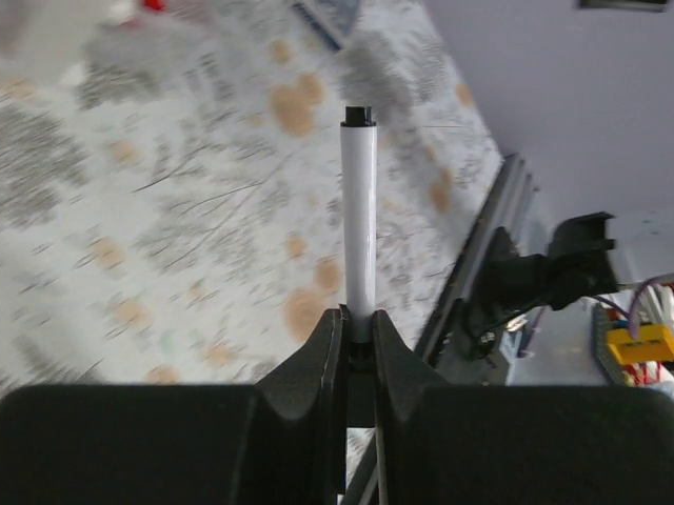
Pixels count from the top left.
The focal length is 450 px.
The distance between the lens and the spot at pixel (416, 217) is 482mm.
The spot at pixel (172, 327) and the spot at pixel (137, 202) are 76mm apart.
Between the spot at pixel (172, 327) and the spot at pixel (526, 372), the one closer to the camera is the spot at pixel (172, 327).
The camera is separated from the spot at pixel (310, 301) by 346mm.
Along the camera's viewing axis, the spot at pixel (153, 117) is 292mm out.
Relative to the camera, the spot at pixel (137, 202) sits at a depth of 272mm.
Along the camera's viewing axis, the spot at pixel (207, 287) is 289mm out.
